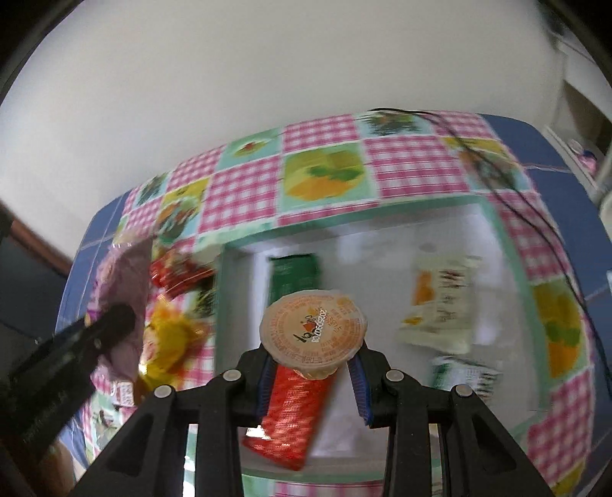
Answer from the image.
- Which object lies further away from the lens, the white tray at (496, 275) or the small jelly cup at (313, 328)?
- The white tray
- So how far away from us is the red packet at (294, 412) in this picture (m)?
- 0.167 m
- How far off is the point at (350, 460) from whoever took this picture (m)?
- 0.146 m
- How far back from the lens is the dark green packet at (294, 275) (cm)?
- 20.6 cm
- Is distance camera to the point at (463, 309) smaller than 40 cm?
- Yes
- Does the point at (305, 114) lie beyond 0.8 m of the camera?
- No
